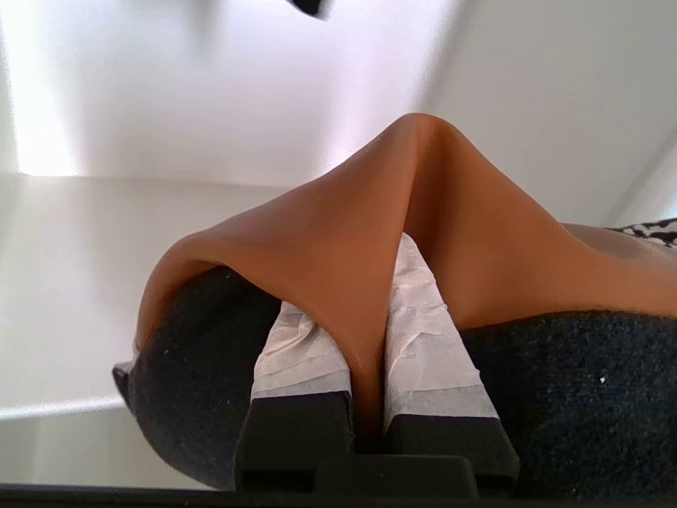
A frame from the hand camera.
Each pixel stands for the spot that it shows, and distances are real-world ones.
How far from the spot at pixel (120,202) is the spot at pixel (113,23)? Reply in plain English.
From the spot at pixel (113,23) to the spot at pixel (120,202) it is 11.3 in.
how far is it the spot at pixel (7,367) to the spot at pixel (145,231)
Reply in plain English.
The vector from the spot at pixel (7,367) to the spot at pixel (145,231) has a length of 12.5 in.
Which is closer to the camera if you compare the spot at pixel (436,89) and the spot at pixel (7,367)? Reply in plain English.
When the spot at pixel (436,89) and the spot at pixel (7,367) are compared by distance to the camera, the closer is the spot at pixel (7,367).
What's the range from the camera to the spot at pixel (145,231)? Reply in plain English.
The depth at the spot at pixel (145,231) is 30.3 in.
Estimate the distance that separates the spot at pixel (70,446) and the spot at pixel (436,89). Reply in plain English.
The straight-line distance between the spot at pixel (70,446) and the spot at pixel (436,89) is 40.1 in.
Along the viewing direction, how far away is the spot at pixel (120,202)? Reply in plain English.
The spot at pixel (120,202) appears at a camera distance of 31.2 in.
